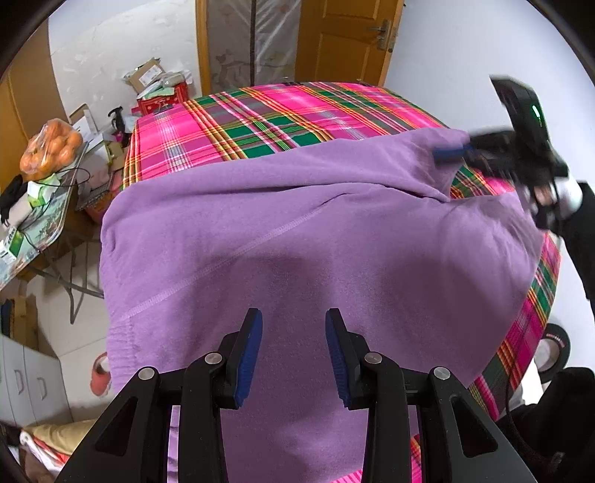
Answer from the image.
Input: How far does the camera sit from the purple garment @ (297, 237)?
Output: 0.195 m
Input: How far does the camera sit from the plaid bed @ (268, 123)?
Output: 0.337 m
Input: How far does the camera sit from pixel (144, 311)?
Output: 0.151 m
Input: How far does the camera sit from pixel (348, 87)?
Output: 0.511 m
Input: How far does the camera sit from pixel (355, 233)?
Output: 0.201 m
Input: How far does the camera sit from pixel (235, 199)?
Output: 0.216 m
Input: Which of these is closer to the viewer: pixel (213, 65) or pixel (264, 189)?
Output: pixel (264, 189)
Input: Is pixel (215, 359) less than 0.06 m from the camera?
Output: no
